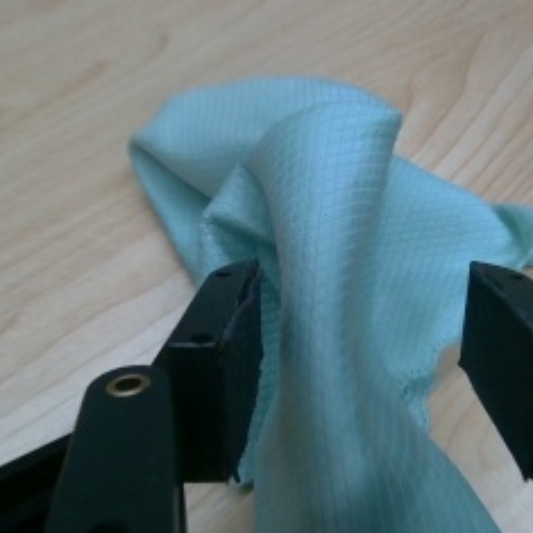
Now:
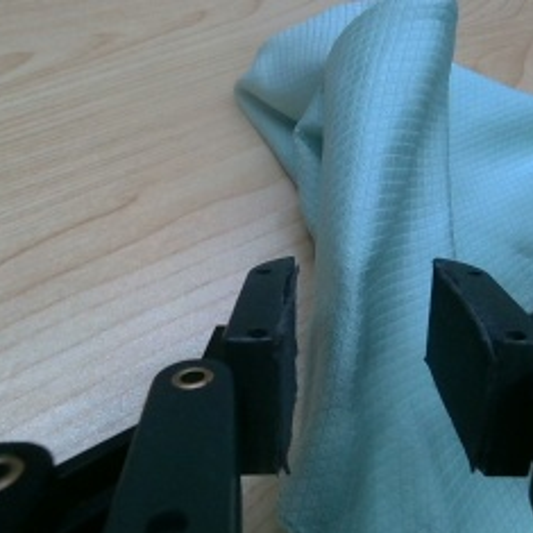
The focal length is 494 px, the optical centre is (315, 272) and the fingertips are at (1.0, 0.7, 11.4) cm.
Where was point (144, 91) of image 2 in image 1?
[31, 178]
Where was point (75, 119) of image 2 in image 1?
out of view
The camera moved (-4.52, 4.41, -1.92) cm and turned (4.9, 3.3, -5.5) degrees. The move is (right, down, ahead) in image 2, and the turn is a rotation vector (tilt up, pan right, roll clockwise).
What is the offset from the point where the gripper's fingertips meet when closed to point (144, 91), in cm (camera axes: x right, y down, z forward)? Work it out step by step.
Same point in image 1: (31, 178)
Lens distortion: small
Corrected for the turn = (31, 178) rotated by (-4.9, -3.3, 5.5) degrees = (5, 190)
Disparity in x = 5 - 144 = -139 px
Pixels from centre = 5 - 315 = -310 px
Depth = (focal length × move right - pixels from centre × move ahead) / disparity = (494 × (-4.52) - (-310) × (-1.92)) / (-139) = (-2232.88 - 595.2) / (-139) = -2828.08 / (-139) = 20.3 cm
Right of the camera = (x - centre x) × depth / focal length = (144 - 315) × 20.3 / 494 = -7.0 cm
Down from the camera = (y - centre y) × depth / focal length = (91 - 272) × 20.3 / 494 = -7.4 cm
From the fingertips = (right, down, depth) - fingertips = (-7.0, -7.4, 20.3) - (1.0, 0.7, 11.4) = (-8.0, -8.1, 8.9) cm
Would the fingertips close on that exact spot? no
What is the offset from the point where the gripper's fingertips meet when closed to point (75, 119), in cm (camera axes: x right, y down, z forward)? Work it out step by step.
Same point in image 1: out of view, so can't triangulate
Depth by eye ≈ 18.6 cm
Right of the camera = (x - centre x) × depth / focal length = (75 - 315) × 18.6 / 494 = -9.0 cm
Down from the camera = (y - centre y) × depth / focal length = (119 - 272) × 18.6 / 494 = -5.8 cm
From the fingertips = (right, down, depth) - fingertips = (-9.0, -5.8, 18.6) - (1.0, 0.7, 11.4) = (-10.0, -6.5, 7.2) cm
Would the fingertips close on that exact spot? no
